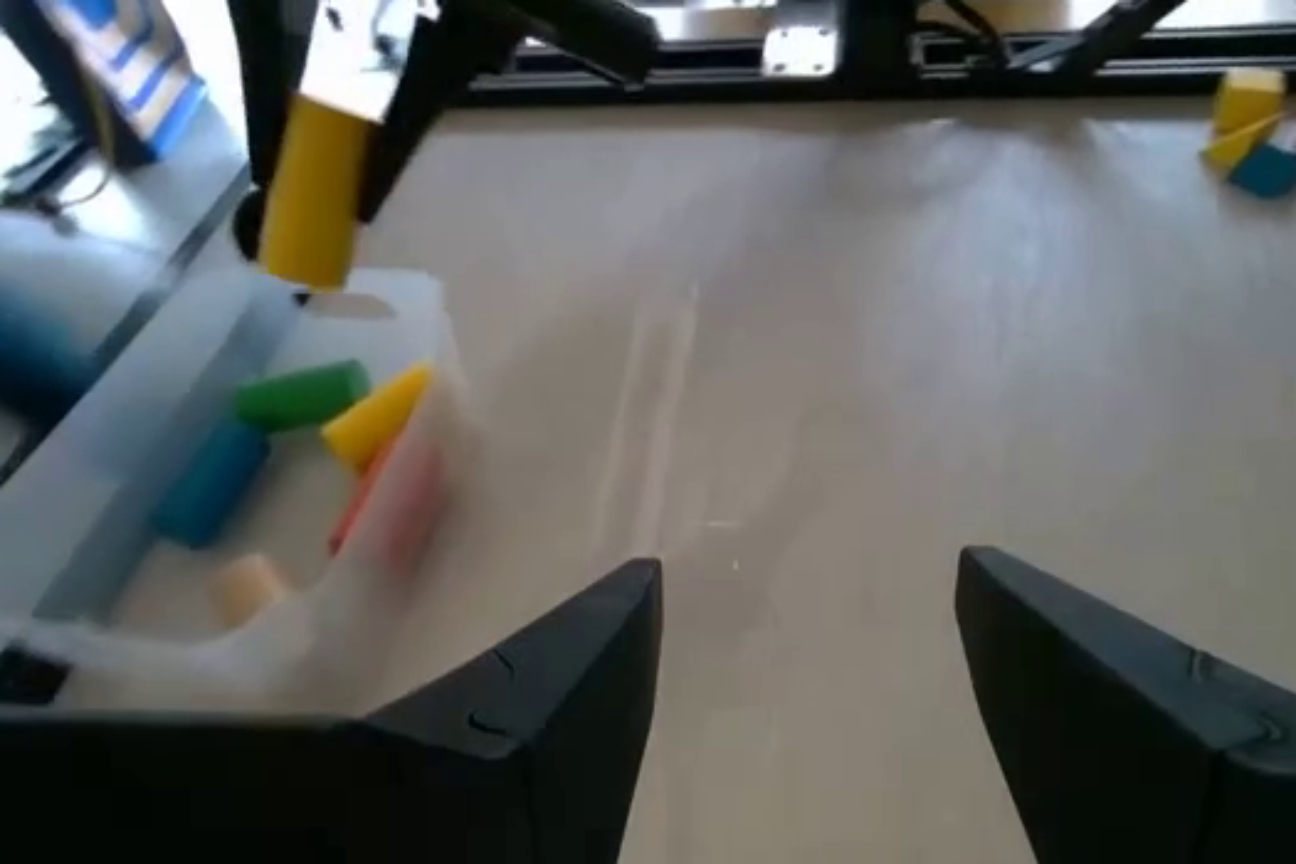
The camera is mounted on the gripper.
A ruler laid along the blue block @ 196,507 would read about 6.2 cm.
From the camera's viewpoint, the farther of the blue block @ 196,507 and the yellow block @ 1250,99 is the yellow block.
